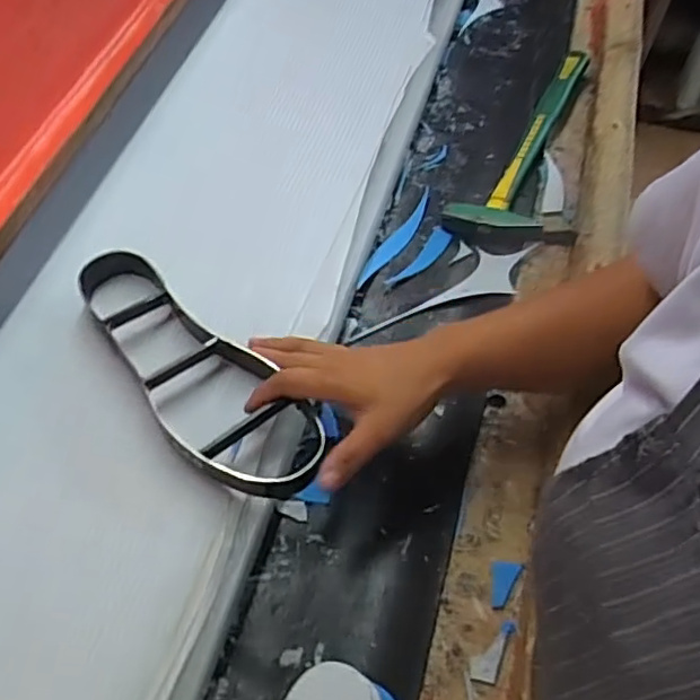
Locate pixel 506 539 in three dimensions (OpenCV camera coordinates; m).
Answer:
(0.116, 0.140, 0.527)

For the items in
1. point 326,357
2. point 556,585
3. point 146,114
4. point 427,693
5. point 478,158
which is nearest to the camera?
point 556,585

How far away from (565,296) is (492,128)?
0.373 meters

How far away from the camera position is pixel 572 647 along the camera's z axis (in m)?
0.298

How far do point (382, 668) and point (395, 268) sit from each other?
364 mm

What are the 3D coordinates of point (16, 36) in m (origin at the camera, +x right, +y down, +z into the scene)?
(-0.257, -0.242, 0.547)

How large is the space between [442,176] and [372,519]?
0.388 meters

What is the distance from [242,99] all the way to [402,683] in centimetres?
111.2

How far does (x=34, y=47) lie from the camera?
0.561 meters

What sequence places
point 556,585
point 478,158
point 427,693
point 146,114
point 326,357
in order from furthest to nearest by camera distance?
point 146,114 → point 478,158 → point 326,357 → point 427,693 → point 556,585

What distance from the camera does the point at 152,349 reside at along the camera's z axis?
602 millimetres

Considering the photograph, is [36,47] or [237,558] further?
[36,47]

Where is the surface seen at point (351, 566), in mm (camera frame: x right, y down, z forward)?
(1, 161, 529)

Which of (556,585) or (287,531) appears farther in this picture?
(287,531)

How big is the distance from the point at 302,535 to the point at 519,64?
2.133ft

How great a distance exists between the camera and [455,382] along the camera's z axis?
500mm

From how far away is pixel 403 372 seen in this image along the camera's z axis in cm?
50.2

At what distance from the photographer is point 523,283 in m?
0.663

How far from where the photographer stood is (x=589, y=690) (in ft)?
0.924

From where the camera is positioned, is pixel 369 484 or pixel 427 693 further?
pixel 369 484

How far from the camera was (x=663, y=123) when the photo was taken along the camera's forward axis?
2078 mm

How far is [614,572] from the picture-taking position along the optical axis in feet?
0.907

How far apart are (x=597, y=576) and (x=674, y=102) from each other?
2174mm
